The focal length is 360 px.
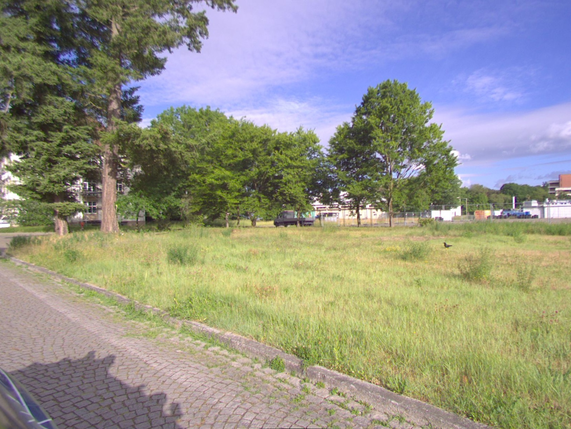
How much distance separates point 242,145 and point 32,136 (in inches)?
704

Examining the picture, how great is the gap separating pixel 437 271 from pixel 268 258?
5.07m

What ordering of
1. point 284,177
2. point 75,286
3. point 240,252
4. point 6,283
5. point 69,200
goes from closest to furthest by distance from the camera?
point 75,286 → point 6,283 → point 240,252 → point 69,200 → point 284,177

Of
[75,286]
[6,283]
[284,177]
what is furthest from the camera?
[284,177]

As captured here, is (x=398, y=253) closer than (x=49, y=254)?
Yes

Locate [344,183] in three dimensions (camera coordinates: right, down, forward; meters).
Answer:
(4.72, -2.40, 28.03)

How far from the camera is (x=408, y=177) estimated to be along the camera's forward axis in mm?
27406

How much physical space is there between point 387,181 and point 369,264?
19610 millimetres

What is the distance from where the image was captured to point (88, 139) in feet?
76.4

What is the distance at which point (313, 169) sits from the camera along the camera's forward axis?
3304 cm

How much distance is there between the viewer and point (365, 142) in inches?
1179

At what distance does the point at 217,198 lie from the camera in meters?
35.2

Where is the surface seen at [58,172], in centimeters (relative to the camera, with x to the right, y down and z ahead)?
(-1349, -243, 2166)

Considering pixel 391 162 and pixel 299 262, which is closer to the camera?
pixel 299 262

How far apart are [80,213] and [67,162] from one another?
10.5 ft

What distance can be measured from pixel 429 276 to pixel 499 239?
11.1m

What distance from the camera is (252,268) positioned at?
937cm

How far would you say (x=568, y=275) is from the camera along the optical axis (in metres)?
7.75

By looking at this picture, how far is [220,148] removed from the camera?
35.1 meters

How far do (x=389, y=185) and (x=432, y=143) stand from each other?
4668 mm

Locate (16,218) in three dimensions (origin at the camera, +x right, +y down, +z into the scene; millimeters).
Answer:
(-33448, 488, 45615)

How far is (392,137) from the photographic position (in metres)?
24.8

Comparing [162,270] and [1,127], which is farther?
[1,127]
